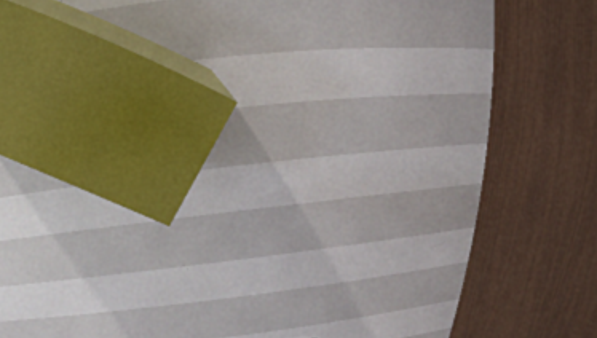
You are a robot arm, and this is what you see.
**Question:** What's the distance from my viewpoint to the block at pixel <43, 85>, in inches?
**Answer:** It's about 4.8 in away.

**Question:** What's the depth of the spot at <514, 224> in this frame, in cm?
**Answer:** The spot at <514, 224> sits about 23.5 cm away.

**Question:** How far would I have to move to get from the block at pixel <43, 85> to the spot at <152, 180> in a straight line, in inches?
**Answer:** Around 1.7 in.

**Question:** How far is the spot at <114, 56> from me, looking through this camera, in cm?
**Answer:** It's 12.5 cm away.

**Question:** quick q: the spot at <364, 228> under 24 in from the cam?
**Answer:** Yes.

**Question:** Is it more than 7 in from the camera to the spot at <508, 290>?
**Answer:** Yes.

